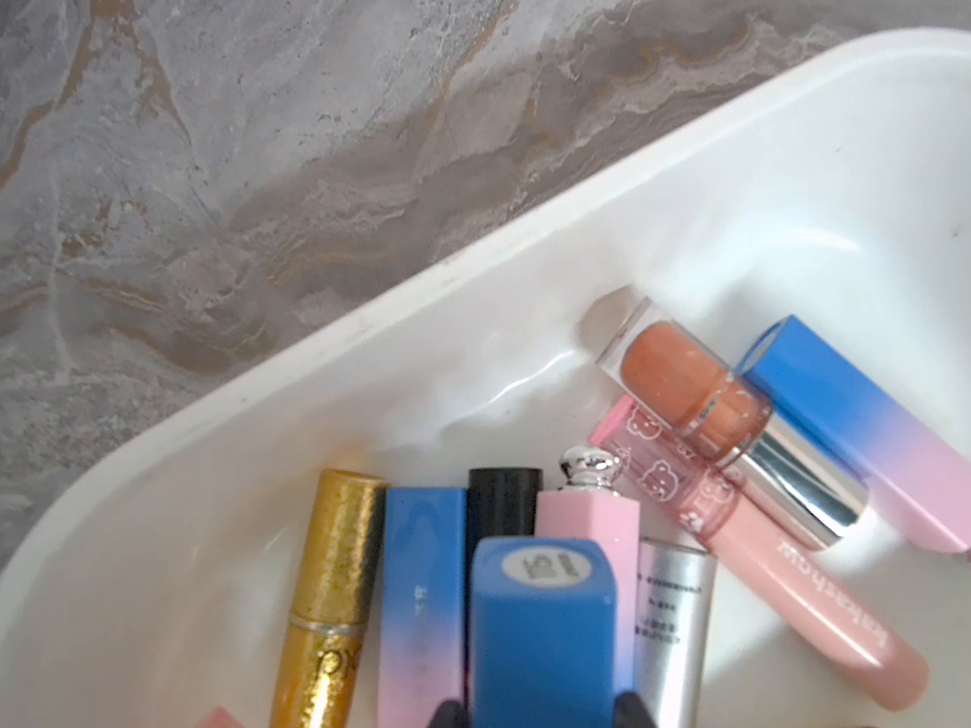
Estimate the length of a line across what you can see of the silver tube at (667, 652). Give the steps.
True span ≈ 1.9 cm
Edges: (634, 648), (704, 657)
Apparent span = √((704 - 634)² + (657 - 648)²) = 71 px
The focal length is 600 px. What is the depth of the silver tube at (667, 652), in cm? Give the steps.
Depth = focal length × true span / apparent span = 600 × 1.9 / 71 = 16.1 cm
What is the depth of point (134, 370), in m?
0.168
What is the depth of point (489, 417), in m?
0.168
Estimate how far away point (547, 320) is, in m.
0.159
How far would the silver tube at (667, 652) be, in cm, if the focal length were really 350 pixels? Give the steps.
Depth = focal length × true span / apparent span = 350 × 1.9 / 71 = 9.4 cm
